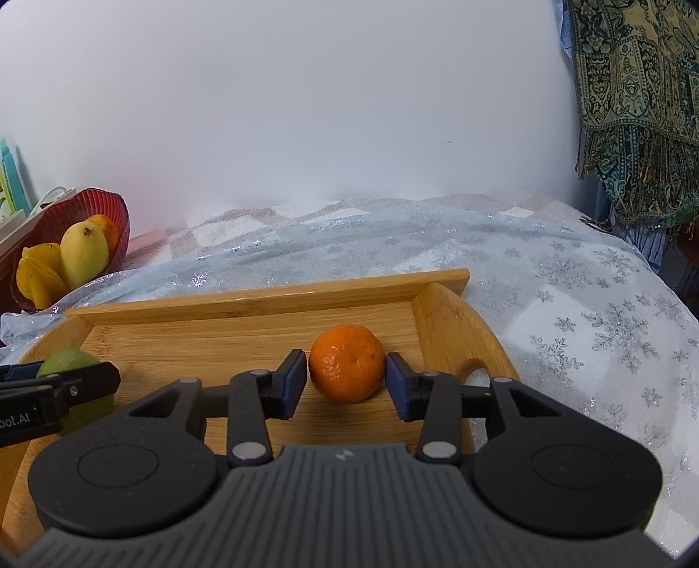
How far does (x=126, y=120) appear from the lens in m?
0.42

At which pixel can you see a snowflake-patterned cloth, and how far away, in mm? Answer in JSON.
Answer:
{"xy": [590, 306], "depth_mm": 209}

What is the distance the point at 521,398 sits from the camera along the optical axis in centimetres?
7.9

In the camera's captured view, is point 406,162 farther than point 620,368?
Yes

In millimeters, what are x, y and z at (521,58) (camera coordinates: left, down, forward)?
(-268, -338, 361)

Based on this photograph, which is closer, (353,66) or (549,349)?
(549,349)

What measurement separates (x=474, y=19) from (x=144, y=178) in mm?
602

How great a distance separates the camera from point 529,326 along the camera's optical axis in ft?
0.66

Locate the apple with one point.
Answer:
(72, 363)

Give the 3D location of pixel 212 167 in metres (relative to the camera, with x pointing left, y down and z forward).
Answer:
(0.221, -0.182, 0.481)

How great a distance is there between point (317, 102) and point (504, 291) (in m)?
0.37

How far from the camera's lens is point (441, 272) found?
219 millimetres

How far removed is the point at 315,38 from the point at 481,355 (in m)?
0.45

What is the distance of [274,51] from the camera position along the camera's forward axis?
37.8cm

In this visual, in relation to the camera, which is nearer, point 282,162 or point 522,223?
point 522,223

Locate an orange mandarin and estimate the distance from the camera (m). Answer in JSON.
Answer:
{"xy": [347, 363], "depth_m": 0.150}

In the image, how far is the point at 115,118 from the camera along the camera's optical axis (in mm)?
416

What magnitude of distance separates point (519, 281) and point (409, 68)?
34.1 centimetres

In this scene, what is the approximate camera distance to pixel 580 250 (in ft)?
0.92

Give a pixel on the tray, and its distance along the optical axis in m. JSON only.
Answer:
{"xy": [245, 332], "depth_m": 0.219}

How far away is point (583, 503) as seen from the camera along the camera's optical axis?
3.4 centimetres
